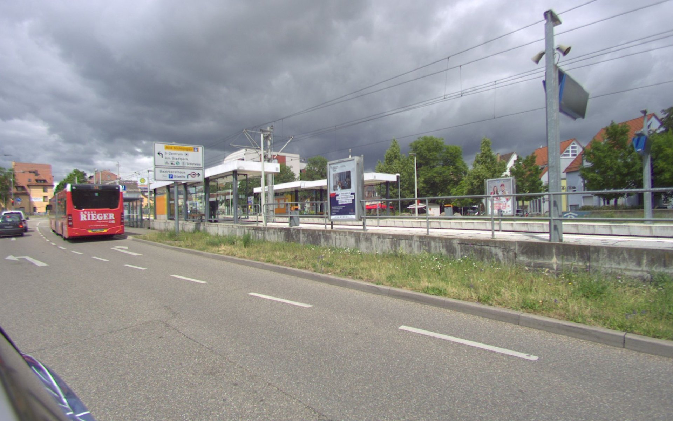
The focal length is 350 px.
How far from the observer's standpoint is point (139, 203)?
2894cm

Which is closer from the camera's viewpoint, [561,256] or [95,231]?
[561,256]

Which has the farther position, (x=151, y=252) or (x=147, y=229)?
(x=147, y=229)

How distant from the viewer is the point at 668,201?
3772cm

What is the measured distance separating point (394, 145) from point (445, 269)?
28238mm

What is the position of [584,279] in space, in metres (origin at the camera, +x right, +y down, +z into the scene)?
(3.92, 1.05, 5.42)

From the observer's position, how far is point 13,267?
1130 centimetres

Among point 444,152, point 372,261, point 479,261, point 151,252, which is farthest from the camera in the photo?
point 444,152

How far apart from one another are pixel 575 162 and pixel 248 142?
50.1 metres

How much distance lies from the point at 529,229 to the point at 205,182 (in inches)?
625

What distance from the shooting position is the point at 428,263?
7789 mm

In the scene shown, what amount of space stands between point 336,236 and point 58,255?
12.1 m

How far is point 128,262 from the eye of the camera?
38.1 ft

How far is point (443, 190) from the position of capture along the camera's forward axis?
202 ft

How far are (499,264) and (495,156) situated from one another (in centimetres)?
2267

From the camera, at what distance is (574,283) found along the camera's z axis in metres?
5.83

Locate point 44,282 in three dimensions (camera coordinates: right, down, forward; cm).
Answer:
(-688, 172, 840)

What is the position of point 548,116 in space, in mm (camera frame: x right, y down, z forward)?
(4108, -1701, 6618)

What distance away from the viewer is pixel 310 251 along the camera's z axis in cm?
1135

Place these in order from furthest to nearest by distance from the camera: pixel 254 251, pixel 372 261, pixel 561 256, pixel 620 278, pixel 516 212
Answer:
pixel 516 212 → pixel 254 251 → pixel 372 261 → pixel 561 256 → pixel 620 278

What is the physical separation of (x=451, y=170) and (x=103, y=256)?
5164 cm

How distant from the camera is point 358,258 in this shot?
9.43 m
